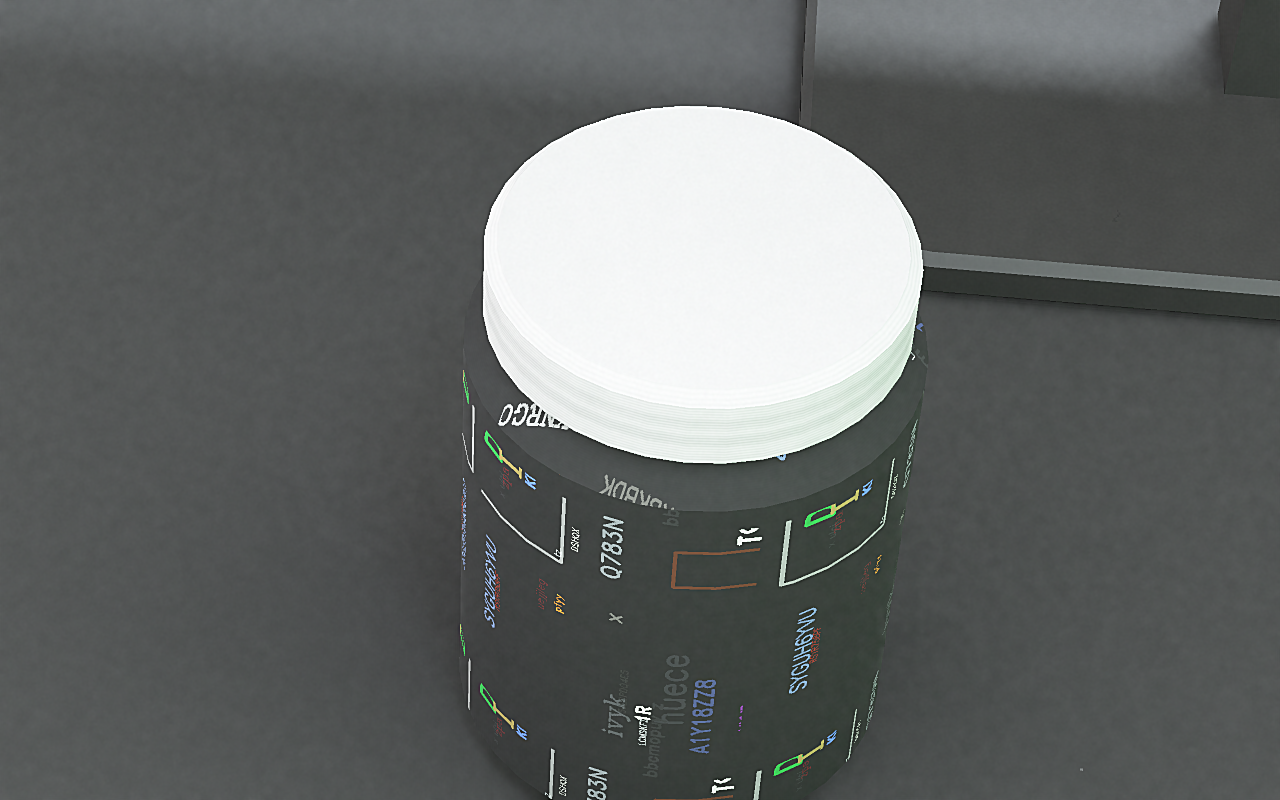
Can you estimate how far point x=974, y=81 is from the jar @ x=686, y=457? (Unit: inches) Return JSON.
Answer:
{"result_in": 8.1}
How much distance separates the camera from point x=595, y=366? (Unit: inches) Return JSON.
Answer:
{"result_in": 17.9}
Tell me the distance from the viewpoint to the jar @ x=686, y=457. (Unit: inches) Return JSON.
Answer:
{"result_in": 18.1}
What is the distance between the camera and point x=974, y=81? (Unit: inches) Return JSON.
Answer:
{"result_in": 25.3}
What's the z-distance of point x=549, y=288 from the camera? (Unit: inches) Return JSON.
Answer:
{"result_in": 18.3}
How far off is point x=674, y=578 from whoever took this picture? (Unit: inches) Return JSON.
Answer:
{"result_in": 18.6}
